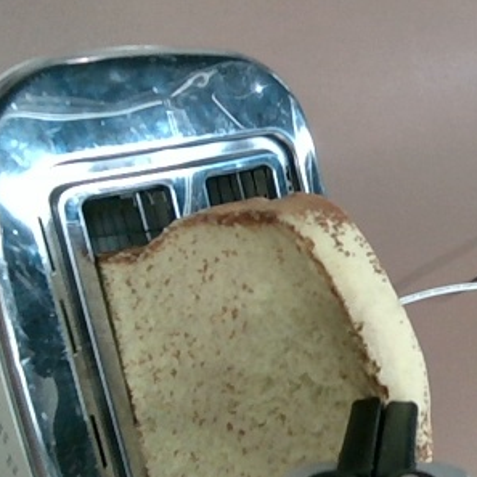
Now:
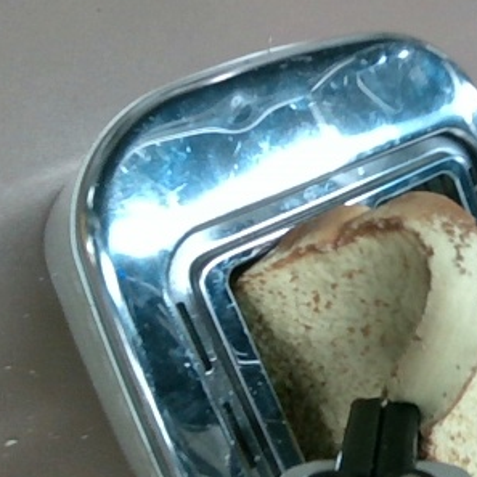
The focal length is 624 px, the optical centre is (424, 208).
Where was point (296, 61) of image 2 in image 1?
[163, 59]
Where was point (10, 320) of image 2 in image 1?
out of view
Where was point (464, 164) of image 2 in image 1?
[283, 162]
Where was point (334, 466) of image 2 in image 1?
on the gripper
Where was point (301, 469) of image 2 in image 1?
on the gripper
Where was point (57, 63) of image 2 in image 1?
out of view
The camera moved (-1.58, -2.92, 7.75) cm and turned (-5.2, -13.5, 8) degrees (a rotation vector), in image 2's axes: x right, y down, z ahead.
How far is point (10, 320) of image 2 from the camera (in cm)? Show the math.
Same point in image 1: out of view, so can't triangulate
Estimated depth ≈ 29.3 cm
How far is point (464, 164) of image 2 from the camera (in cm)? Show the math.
Same point in image 1: (283, 162)
Lens distortion: small
Corrected for the turn = (283, 162) rotated by (5.2, 13.5, -8) degrees = (423, 116)
Parallax in y = 116 - 164 = -48 px
Pixels from centre = 116 - 208 = -92 px
Depth = (focal length × move down - pixels from centre × move ahead) / parallax = (624 × (-2.92) - (-92) × 7.75) / (-48) = (-1822.08 - (-713)) / (-48) = -1109.08 / (-48) = 23.1 cm
